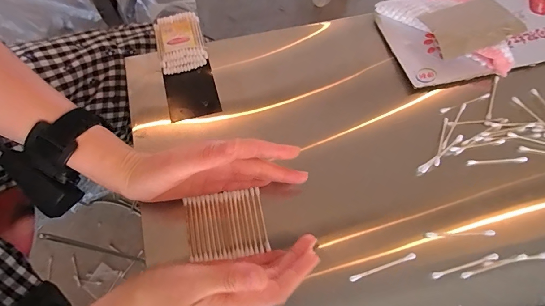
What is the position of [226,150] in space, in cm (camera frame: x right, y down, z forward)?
(-3.5, -0.2, 23.9)

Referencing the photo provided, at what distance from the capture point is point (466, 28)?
401 mm

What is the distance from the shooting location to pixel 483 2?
42.7 cm

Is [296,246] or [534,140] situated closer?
[296,246]

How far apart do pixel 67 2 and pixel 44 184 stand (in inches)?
29.98

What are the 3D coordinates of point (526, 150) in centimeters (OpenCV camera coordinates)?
(30.0, -0.2, 37.0)

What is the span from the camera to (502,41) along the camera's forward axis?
0.394 m

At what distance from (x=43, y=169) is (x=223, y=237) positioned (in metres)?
0.172

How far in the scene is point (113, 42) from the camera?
42.9cm

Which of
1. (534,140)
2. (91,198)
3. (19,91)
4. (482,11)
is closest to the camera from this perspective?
(19,91)

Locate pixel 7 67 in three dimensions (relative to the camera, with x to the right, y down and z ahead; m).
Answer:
(-0.214, -0.069, 0.254)

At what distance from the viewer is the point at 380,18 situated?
44.4cm

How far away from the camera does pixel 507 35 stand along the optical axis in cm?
39.3

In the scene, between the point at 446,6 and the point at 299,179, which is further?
the point at 446,6

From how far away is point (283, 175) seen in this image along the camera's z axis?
306 mm

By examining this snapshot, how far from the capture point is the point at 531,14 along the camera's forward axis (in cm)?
47.4

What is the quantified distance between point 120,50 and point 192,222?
0.266m

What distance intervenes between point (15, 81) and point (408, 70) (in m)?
0.415

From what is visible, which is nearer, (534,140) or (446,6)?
(534,140)

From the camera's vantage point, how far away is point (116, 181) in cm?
26.8

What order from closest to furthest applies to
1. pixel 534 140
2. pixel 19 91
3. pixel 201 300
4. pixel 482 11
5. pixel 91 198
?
1. pixel 201 300
2. pixel 19 91
3. pixel 534 140
4. pixel 482 11
5. pixel 91 198

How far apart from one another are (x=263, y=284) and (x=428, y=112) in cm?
31.0
